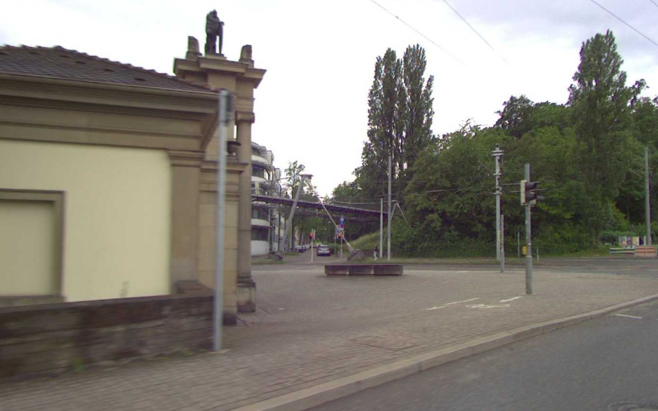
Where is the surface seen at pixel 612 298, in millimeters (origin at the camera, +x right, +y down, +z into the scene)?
(6134, 1949, 10599)

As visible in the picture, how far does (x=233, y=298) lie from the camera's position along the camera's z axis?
15983 mm

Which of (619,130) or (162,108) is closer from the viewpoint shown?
(162,108)

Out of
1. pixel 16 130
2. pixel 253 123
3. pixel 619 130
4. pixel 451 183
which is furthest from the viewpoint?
pixel 451 183

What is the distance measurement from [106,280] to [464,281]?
14.6 meters

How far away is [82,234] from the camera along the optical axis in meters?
7.35

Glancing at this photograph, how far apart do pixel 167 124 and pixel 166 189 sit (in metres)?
1.05

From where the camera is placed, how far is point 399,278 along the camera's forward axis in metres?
21.9

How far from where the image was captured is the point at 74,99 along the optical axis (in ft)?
23.7

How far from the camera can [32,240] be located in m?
7.22

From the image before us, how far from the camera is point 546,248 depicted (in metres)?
48.7

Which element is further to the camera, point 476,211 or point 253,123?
point 476,211

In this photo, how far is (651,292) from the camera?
12.1 metres

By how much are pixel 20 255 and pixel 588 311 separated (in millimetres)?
9673

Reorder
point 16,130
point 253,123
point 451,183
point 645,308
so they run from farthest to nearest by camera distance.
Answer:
point 451,183
point 253,123
point 645,308
point 16,130

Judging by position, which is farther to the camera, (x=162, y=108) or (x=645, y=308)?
(x=645, y=308)

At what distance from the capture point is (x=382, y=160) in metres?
76.2

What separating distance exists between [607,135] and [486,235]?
14254 millimetres

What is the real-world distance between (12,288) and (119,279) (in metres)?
1.58

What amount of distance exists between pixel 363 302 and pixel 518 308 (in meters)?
7.41

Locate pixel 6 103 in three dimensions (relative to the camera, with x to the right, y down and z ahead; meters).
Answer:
(-4.91, -1.51, 7.03)

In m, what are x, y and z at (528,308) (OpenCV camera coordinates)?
(3.65, 1.83, 8.87)

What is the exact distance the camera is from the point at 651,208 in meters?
54.9
